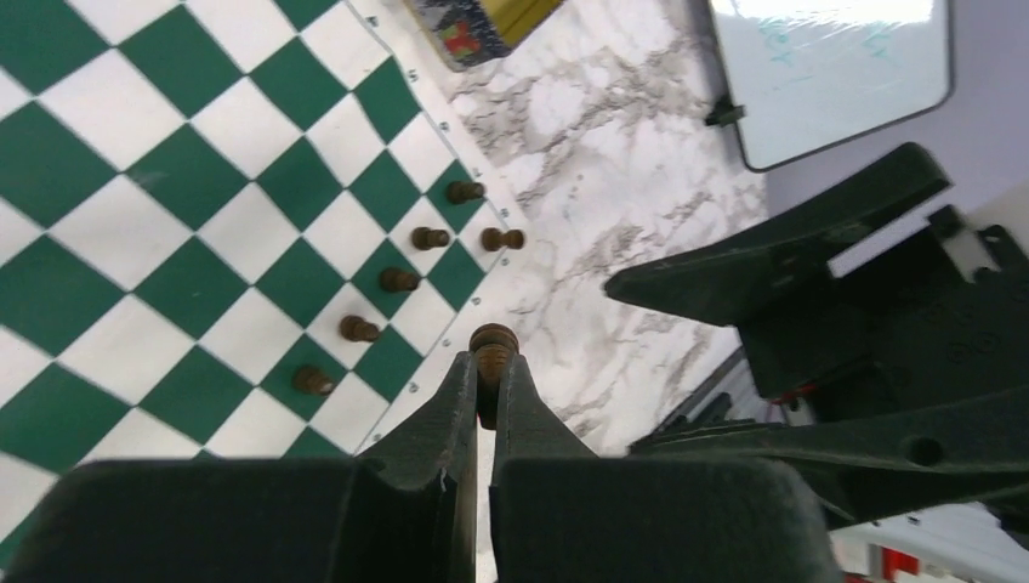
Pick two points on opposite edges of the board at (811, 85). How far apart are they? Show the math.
Actual size ≈ 22.3 cm
Edges: (728, 85), (951, 85)
Apparent size = 951 - 728 = 223 px
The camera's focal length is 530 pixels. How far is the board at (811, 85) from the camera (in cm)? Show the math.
Depth = focal length * actual size / apparent size = 530 * 22.3 / 223 = 53.0 cm
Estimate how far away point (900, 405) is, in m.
0.18
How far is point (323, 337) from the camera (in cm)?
29.5
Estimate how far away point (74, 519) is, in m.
0.03
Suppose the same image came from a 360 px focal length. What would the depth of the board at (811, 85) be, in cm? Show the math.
Depth = focal length * actual size / apparent size = 360 * 22.3 / 223 = 36.0 cm
